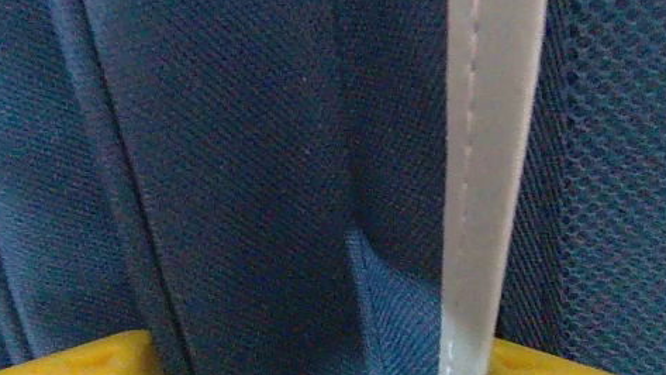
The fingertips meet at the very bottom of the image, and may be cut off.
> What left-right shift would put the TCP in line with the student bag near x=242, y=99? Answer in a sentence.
Seen from the wrist camera, the student bag near x=242, y=99 is offset from the fingertips by 0.9 cm left.
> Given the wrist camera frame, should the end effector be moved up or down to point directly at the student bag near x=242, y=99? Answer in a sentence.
Pointing the TCP at the student bag near x=242, y=99 means moving it in the image up.
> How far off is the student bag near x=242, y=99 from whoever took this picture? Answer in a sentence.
Measured from the camera, the student bag near x=242, y=99 is 7.7 cm away.
